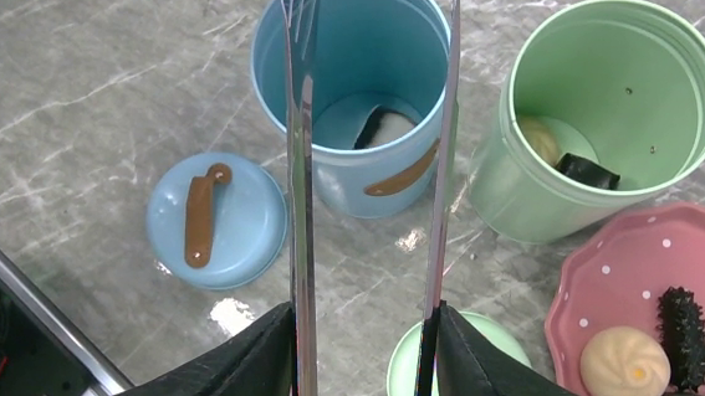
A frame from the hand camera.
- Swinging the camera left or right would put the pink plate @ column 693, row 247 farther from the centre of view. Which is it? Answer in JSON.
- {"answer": "left"}
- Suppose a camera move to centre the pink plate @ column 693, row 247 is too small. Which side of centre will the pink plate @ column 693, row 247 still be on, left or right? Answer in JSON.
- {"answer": "right"}
